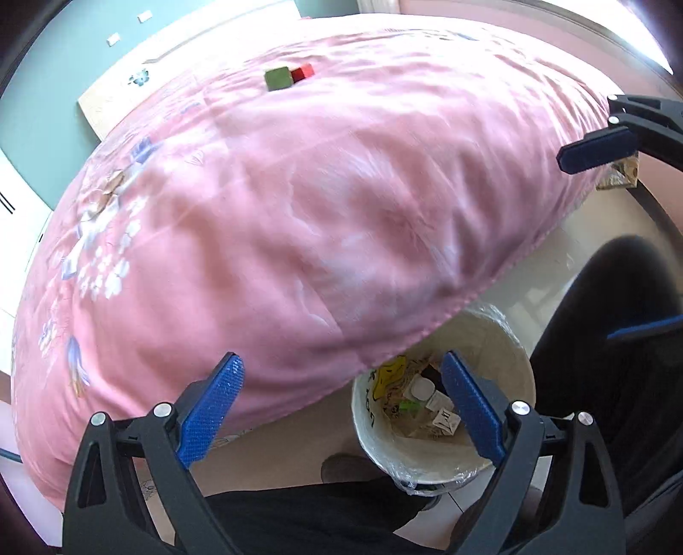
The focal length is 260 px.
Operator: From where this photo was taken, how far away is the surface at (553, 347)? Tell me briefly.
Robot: Looks like 28.7 centimetres.
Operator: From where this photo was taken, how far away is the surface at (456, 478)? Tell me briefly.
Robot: Looks like 22.6 centimetres.
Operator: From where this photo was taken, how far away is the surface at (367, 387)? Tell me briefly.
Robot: Looks like 38.5 centimetres.
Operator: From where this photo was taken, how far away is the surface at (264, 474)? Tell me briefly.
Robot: Looks like 54.8 centimetres.
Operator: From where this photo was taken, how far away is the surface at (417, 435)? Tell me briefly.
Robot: Looks like 47.7 centimetres.
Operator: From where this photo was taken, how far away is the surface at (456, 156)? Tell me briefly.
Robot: Looks like 14.3 centimetres.
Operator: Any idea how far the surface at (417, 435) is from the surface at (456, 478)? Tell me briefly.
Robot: Somewhere around 26.8 centimetres.
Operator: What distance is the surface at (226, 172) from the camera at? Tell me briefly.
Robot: About 14.9 centimetres from the camera.
